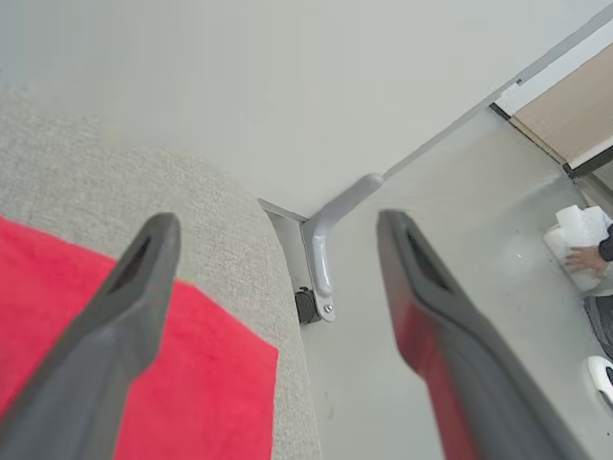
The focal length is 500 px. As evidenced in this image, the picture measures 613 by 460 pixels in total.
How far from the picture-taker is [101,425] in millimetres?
72

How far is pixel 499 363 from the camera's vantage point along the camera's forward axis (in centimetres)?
7.4

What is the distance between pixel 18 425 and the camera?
6.3 cm

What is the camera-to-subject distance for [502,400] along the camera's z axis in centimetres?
7.0

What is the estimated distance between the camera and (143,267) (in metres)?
0.092

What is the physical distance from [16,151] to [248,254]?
15.8 cm

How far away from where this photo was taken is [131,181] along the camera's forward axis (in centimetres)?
29.0

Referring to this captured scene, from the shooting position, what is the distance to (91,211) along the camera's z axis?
0.255 metres

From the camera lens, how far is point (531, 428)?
0.066m

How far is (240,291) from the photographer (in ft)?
1.017

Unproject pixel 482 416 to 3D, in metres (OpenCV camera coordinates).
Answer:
(0.023, 0.024, 0.069)

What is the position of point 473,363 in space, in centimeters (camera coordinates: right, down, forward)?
(2.3, 1.8, 7.4)

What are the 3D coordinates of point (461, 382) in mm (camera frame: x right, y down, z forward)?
(21, 21, 74)

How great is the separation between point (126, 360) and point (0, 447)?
0.024 m
